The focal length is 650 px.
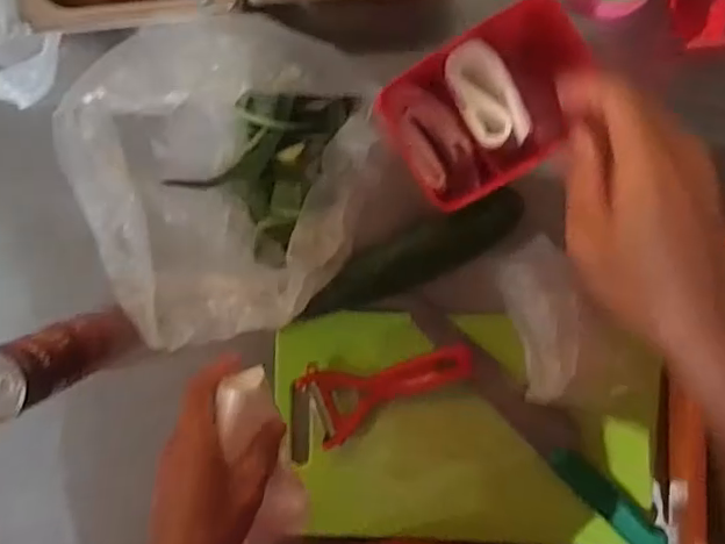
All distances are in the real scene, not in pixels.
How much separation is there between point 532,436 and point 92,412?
0.404 m

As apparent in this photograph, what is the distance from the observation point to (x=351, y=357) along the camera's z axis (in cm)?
57.6

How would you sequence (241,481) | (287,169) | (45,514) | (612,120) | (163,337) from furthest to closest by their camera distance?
(45,514) > (287,169) > (163,337) > (241,481) > (612,120)

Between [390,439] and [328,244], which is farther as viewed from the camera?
[390,439]

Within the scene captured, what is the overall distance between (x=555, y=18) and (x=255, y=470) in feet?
1.139

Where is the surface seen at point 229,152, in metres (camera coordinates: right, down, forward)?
(-0.112, -0.100, 0.547)

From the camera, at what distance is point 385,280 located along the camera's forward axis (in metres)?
0.530

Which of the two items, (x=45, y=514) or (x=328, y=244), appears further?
(x=45, y=514)

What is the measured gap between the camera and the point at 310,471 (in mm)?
575

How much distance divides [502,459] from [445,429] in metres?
0.053

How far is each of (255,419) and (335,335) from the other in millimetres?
141

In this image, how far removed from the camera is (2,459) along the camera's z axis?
598 mm

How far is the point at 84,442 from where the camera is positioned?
0.606 metres

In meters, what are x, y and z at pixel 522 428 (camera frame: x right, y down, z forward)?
(0.143, 0.140, 0.584)

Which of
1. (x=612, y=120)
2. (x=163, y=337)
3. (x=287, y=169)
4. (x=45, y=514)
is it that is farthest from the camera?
(x=45, y=514)

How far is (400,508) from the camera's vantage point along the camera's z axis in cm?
56.3

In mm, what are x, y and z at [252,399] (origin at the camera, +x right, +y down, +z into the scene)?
(-75, 87, 447)

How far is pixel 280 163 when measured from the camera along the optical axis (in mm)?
537

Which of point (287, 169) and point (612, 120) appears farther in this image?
point (287, 169)

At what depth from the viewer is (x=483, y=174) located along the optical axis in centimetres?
42.9

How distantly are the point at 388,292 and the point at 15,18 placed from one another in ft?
1.105

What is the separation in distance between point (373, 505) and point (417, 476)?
4.6 centimetres

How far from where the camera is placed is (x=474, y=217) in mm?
523
